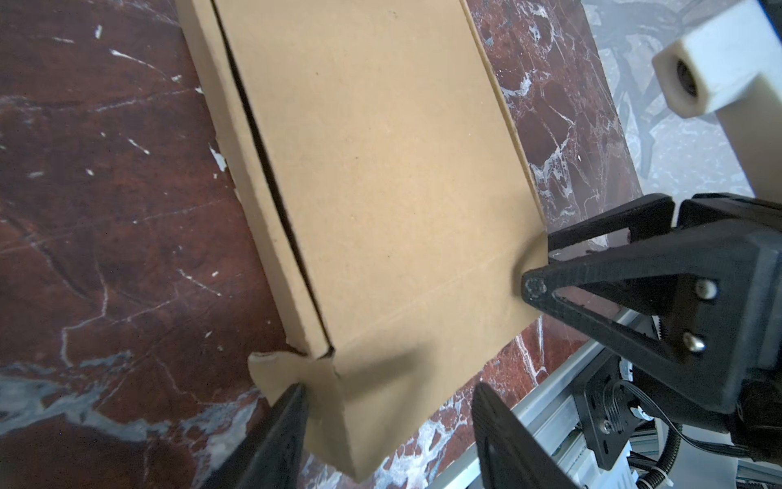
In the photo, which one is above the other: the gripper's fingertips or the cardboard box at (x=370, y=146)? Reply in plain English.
In the photo, the cardboard box at (x=370, y=146) is above the gripper's fingertips.
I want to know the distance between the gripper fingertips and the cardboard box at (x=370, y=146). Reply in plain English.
I estimate 90 millimeters.
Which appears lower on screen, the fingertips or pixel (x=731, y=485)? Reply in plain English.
Pixel (x=731, y=485) is lower in the 2D image.
